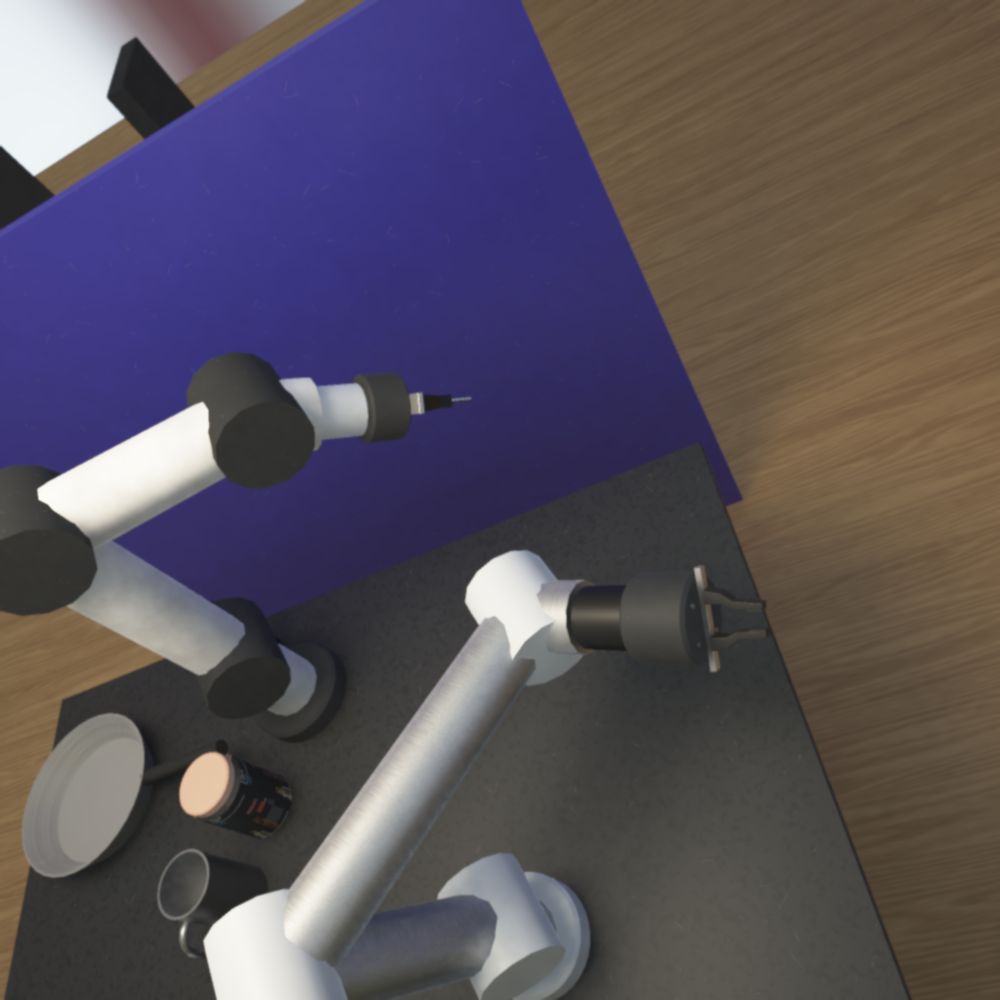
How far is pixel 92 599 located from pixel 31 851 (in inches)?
24.20

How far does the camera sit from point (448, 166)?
3.641 ft

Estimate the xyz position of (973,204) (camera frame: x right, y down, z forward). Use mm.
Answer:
(1087, -679, 1934)

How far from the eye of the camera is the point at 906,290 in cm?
189.6

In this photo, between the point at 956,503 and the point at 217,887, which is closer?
the point at 217,887

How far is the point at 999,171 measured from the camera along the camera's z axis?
194.8cm

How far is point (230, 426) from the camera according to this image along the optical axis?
2.834 feet

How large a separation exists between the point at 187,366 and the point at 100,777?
2.173 feet

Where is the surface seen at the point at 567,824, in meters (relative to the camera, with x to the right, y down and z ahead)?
(0.077, 0.371, 0.963)

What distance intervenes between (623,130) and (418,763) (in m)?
2.434

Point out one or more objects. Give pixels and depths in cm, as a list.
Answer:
- mug (217, 895): 101.9 cm

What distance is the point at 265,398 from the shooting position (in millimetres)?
874

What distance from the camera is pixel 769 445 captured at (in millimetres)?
1850

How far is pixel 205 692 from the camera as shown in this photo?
1.053 metres

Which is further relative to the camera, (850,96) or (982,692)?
(850,96)

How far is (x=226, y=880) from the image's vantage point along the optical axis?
103.5 cm

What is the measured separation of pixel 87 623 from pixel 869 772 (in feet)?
7.371
